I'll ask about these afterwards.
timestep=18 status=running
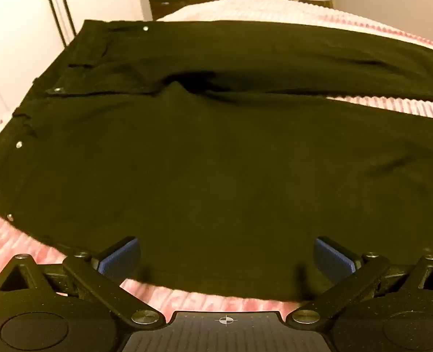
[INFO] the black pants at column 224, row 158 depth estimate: 246 mm
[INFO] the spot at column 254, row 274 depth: 183 mm
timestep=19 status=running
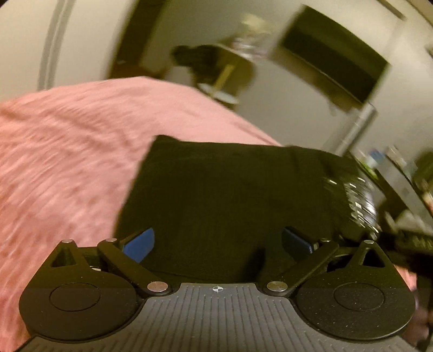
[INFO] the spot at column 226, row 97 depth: 1801 mm
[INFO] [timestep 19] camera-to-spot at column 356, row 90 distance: 1418 mm
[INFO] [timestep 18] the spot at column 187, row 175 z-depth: 240 mm
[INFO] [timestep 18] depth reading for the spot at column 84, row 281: 76 mm
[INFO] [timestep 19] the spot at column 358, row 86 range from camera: 1393 mm
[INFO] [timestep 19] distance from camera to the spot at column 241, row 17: 1606 mm
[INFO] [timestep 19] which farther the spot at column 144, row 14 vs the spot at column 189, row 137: the spot at column 144, row 14
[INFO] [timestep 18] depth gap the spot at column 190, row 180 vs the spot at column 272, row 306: 68 mm
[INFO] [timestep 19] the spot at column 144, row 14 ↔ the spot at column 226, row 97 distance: 1793 mm
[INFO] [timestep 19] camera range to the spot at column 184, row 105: 541 mm
